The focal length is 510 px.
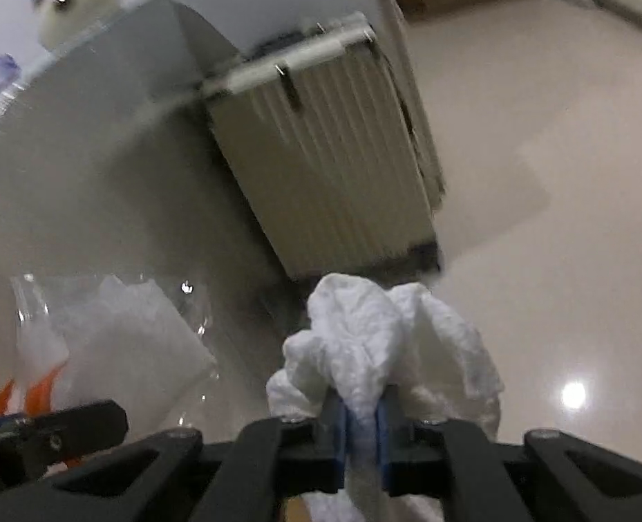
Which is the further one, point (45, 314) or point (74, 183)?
point (74, 183)

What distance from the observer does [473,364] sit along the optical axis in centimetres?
13.2

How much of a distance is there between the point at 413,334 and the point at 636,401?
0.783 meters

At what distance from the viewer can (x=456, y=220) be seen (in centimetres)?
123.2

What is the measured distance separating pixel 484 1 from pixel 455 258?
217.6 centimetres

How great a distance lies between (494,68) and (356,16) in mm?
1085

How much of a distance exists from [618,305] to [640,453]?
1.029 feet

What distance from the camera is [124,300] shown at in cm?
22.5

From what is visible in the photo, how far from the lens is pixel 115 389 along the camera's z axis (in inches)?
7.97

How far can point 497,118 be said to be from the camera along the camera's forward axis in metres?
1.531

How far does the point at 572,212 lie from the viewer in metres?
1.093

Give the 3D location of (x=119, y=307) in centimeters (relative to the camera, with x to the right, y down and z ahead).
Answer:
(-9.2, 2.0, 22.0)

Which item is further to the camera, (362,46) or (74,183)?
(362,46)

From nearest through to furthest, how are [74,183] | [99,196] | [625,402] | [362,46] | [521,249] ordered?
[74,183] < [99,196] < [625,402] < [362,46] < [521,249]

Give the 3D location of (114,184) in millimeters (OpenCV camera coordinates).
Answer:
(-253, -93, 590)

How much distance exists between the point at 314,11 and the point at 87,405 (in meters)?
0.993

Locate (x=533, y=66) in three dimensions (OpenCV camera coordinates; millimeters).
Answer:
(792, -749, 1740)

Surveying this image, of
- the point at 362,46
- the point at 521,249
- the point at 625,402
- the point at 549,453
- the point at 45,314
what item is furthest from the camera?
the point at 521,249

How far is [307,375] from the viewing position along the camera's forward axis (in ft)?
0.454

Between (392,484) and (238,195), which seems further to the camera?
(238,195)

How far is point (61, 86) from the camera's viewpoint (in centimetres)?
51.5

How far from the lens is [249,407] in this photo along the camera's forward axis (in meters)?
0.766

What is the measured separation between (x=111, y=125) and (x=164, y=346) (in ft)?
1.584
